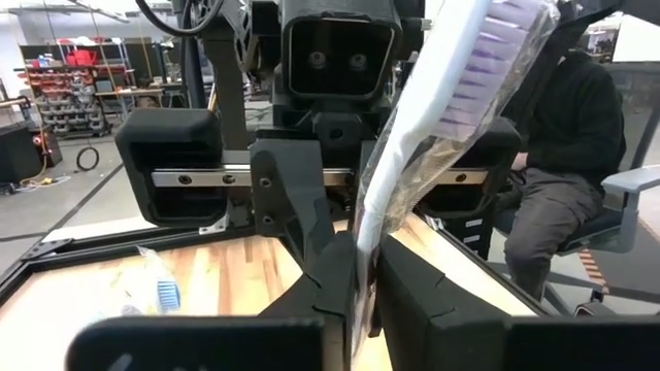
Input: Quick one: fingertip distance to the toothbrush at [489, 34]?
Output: Roughly 2.7 in.
